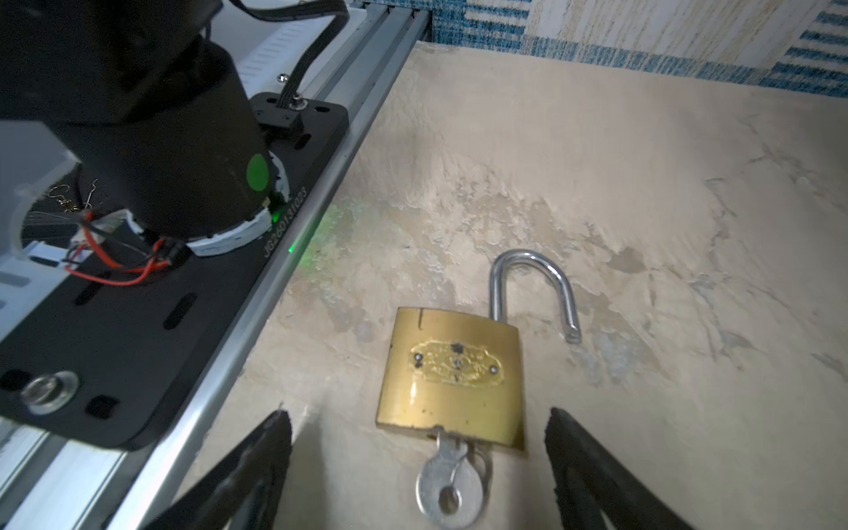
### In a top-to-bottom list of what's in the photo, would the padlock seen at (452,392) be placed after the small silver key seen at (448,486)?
No

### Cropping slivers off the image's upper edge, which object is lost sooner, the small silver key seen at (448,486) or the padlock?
The padlock

